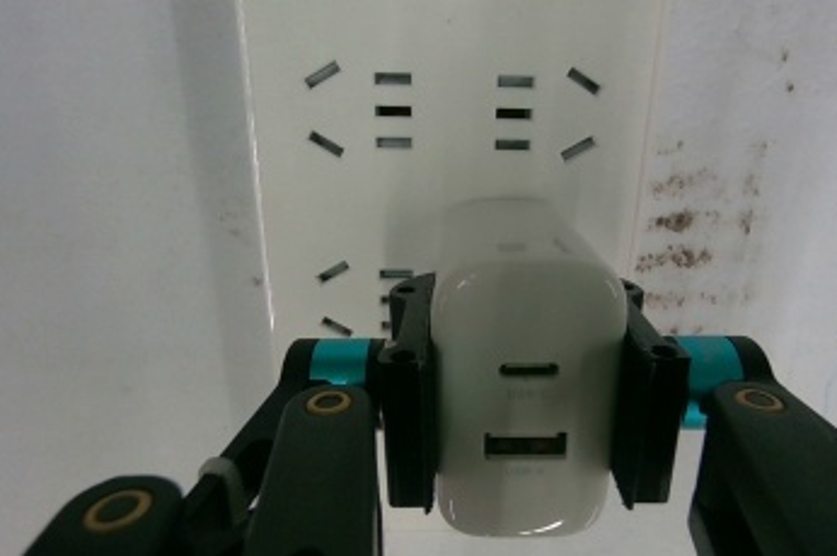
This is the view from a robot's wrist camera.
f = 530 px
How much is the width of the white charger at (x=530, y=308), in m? 0.028 metres.
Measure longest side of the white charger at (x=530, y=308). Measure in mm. 68 millimetres.
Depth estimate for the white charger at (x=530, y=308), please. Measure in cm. 8.0 centimetres.
